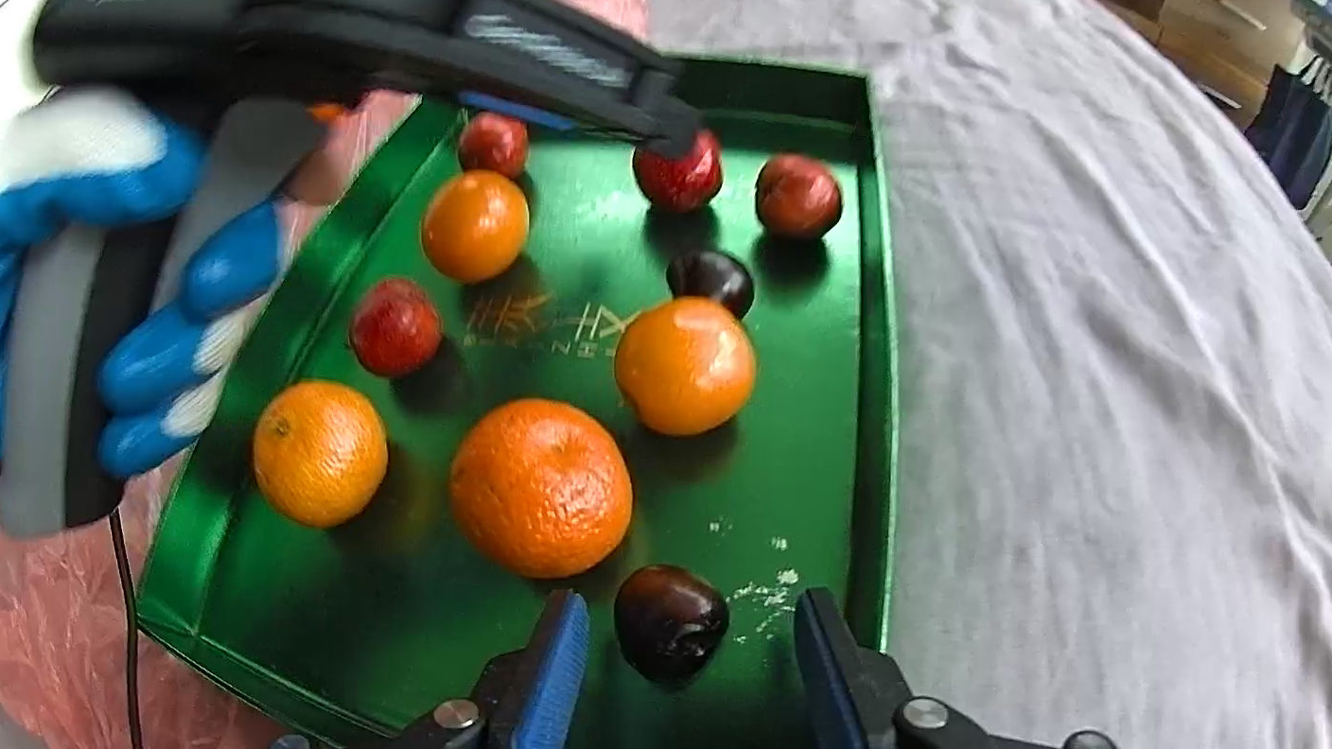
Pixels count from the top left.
[request] If only the left half of the picture were blacked out, would the green tray near (x=883, y=405) be mostly blacked out too?
[reply] no
[request] If something struck the green tray near (x=883, y=405) on its right as seen in the photo, would the green tray near (x=883, y=405) move toward the middle or the edge of the frame?
[reply] the middle
